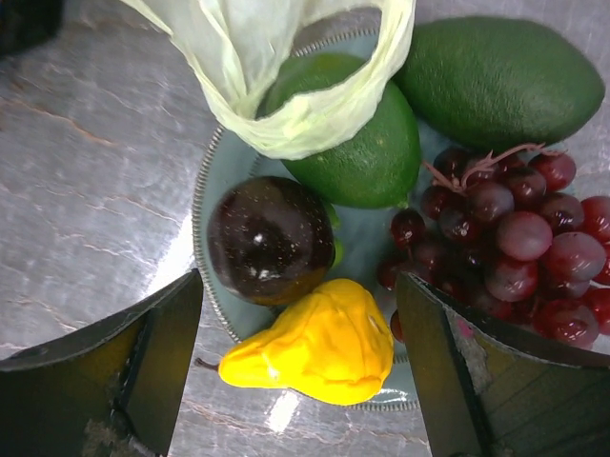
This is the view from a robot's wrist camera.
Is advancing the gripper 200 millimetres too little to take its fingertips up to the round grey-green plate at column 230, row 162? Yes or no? no
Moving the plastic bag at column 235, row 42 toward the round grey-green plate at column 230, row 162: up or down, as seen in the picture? down
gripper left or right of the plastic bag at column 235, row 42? right
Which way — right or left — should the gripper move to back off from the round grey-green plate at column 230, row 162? right
